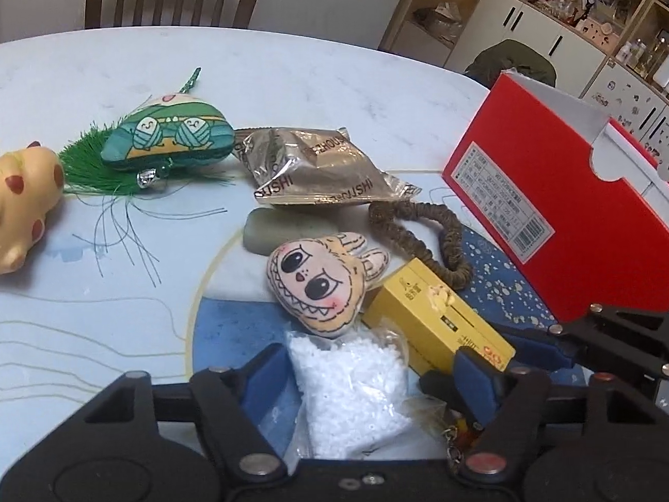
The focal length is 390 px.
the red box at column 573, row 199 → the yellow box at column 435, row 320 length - 5.7 inches
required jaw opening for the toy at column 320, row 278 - 1.9 inches
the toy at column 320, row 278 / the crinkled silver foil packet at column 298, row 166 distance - 2.5 inches
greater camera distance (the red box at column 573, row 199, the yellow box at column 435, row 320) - the red box
